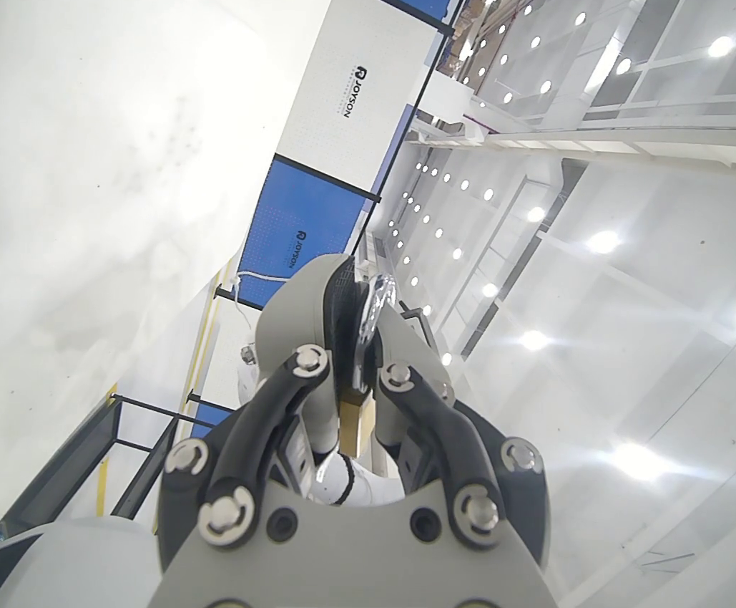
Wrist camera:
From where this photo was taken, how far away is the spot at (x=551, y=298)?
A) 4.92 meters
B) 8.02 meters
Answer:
B)
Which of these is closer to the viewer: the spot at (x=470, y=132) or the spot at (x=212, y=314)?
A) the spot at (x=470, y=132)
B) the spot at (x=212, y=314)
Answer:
B)
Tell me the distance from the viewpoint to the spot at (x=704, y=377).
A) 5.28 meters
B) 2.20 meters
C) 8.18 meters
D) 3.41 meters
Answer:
A)
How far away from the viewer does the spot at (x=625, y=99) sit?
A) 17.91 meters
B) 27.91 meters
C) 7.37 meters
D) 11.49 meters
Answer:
C)
